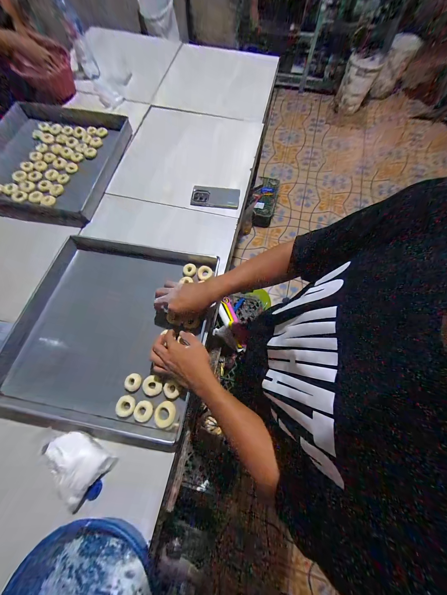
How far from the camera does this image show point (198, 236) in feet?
2.30

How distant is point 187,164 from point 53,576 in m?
1.65

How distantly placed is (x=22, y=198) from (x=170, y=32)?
6.637 ft

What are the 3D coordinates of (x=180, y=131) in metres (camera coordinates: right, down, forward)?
(-0.222, -0.863, 1.005)

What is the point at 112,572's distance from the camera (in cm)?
37.6

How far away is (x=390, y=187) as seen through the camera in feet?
6.26

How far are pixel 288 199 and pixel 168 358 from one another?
1991 mm

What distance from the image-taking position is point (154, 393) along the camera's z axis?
47.4cm

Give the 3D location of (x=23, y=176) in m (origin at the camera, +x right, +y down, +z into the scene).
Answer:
(-0.724, -0.439, 0.703)

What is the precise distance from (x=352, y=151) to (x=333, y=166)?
27.2 cm

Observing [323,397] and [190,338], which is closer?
[323,397]

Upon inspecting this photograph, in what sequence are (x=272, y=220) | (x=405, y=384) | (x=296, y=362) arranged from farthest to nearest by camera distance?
(x=272, y=220), (x=296, y=362), (x=405, y=384)

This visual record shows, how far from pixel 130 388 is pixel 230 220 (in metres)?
0.58

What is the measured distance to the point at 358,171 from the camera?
2043 millimetres

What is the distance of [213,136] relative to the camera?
1019 mm

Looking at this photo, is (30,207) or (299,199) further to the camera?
(299,199)

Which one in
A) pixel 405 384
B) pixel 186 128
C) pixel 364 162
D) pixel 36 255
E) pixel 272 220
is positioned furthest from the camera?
pixel 364 162

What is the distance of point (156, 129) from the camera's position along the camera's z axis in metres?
0.97

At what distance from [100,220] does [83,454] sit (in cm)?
67.4

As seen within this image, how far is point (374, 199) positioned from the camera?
1.92 meters

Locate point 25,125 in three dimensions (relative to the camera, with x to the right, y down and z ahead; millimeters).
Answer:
(-775, -675, 760)

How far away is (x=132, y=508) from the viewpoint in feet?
1.34

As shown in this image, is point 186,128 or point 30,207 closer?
point 30,207
